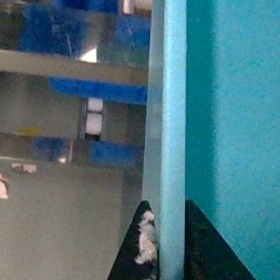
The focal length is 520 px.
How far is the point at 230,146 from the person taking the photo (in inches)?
7.51

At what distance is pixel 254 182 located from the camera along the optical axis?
0.19m

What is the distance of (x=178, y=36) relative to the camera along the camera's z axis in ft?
0.30

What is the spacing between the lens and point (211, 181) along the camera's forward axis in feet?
0.61

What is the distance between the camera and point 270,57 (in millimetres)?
200

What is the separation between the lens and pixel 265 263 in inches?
7.28

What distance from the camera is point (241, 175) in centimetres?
19.0

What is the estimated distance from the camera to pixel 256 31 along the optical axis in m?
0.20

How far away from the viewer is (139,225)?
86 millimetres
